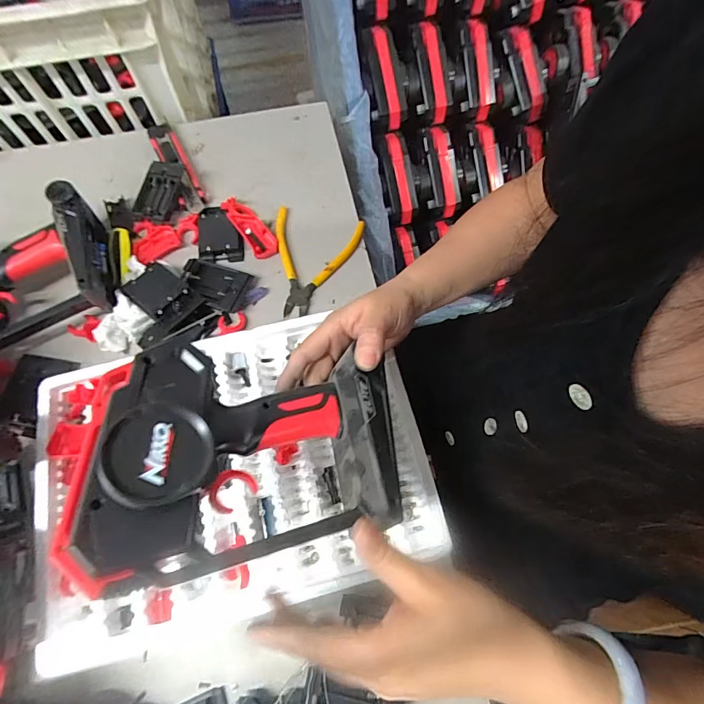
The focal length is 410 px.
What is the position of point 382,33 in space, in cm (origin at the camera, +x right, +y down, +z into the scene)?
(4.7, -48.3, 61.9)

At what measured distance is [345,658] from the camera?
21.0cm

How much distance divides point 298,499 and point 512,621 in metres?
0.221

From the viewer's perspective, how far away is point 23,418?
1.397 ft

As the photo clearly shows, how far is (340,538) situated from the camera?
0.382 meters

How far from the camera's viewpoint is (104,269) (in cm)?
46.3

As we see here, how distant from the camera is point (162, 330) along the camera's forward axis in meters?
0.441

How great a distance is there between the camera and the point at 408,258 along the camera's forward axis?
27.49 inches

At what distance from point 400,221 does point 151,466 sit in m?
0.585

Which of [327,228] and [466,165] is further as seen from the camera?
[466,165]

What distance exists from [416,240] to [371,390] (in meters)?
0.476

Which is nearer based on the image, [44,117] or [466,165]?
[44,117]

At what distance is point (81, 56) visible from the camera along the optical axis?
47.9 cm

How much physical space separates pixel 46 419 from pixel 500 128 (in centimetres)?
76.7

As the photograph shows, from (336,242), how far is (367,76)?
0.311m

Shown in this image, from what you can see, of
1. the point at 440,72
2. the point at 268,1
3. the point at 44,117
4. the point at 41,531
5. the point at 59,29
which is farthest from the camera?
the point at 268,1

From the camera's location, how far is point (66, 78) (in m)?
0.498

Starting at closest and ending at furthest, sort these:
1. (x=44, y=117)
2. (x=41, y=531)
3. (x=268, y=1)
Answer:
(x=41, y=531), (x=44, y=117), (x=268, y=1)

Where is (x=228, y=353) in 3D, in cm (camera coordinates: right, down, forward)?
(-12.9, 0.1, 42.7)

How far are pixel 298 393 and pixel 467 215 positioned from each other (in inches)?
10.40

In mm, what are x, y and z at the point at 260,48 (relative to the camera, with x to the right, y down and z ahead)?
(-368, -1224, 1648)

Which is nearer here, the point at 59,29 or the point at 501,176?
the point at 59,29

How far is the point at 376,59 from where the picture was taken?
0.622 metres
